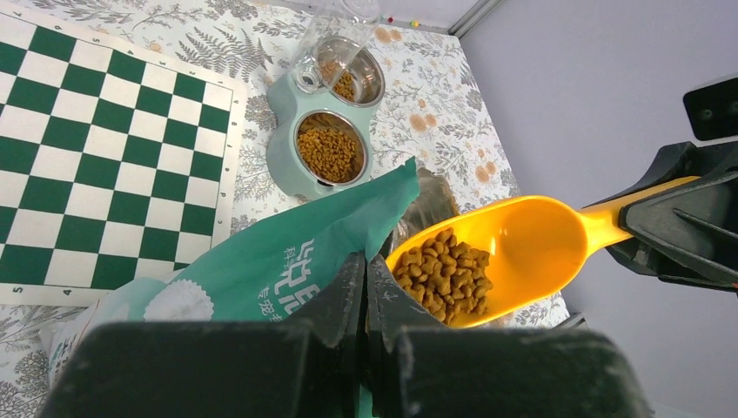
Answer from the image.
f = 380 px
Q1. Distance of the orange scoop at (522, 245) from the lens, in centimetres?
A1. About 22.1 cm

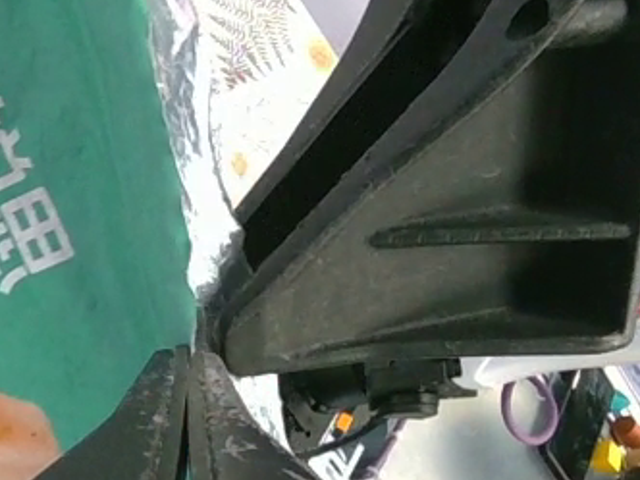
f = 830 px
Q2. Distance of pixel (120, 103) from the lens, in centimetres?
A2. About 14.2 cm

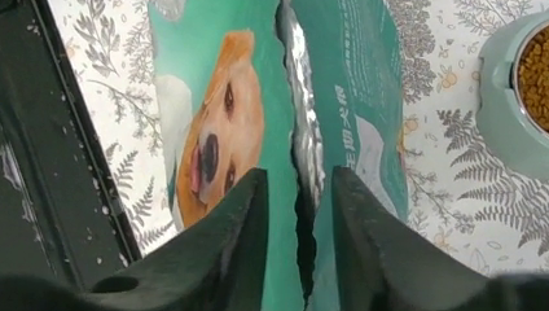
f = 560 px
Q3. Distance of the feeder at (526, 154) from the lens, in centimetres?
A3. About 48.2 cm

